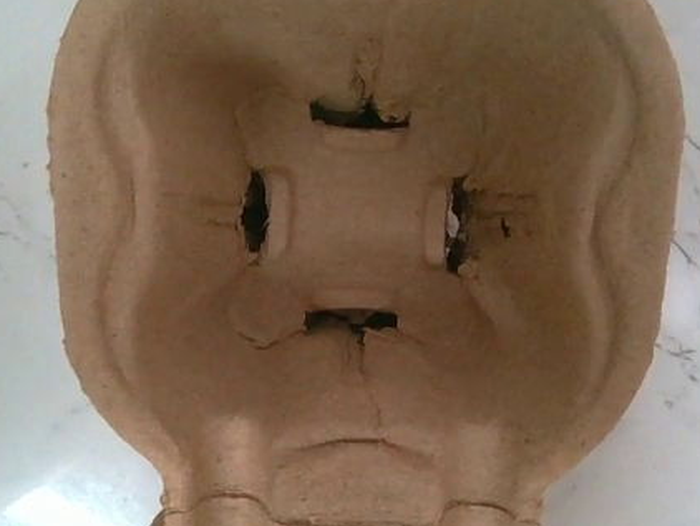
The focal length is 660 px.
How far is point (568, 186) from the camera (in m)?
0.121
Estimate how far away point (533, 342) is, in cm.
13.0
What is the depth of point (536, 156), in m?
0.128
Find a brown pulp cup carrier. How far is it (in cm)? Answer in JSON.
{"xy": [364, 148], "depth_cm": 15.4}
